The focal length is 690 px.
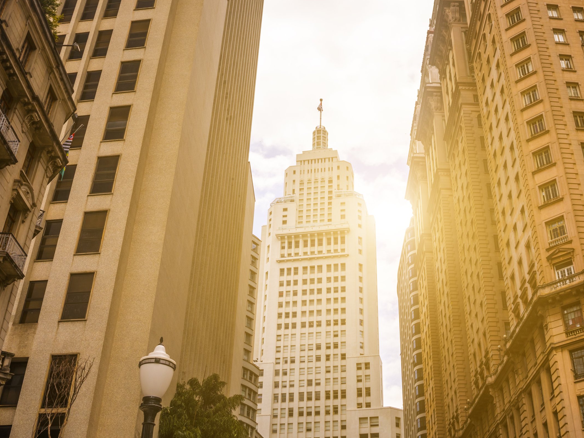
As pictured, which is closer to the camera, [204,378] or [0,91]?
[0,91]

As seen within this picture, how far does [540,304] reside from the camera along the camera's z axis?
49513mm

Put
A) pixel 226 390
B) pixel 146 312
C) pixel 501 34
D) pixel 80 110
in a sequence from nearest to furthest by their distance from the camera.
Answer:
pixel 146 312 < pixel 80 110 < pixel 501 34 < pixel 226 390

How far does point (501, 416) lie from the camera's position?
210 ft

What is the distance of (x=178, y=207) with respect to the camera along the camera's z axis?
5473 cm

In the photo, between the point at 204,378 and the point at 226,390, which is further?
the point at 226,390

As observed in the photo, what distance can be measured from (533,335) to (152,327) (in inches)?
1147

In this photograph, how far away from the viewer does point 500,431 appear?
64253mm

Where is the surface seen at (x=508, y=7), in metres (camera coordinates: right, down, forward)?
(21.64, -21.19, 66.09)

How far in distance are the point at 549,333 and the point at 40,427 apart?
34.2 meters

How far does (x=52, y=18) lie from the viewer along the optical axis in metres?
38.2

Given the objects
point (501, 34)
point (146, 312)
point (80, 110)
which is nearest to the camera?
point (146, 312)

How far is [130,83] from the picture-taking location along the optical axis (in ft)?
183

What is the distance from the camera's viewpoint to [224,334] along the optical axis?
79.7 meters

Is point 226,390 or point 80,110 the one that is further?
point 226,390

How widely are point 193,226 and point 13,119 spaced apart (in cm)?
2898

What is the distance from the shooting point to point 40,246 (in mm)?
49278

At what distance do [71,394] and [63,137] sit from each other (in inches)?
598

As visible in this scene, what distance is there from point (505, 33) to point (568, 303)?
29293mm

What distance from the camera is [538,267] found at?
51.9 m

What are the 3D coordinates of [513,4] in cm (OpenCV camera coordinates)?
(2202, -2138, 6560)

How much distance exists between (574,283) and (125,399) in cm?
3088

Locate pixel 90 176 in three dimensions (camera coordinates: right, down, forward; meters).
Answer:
(-14.51, -3.12, 51.44)
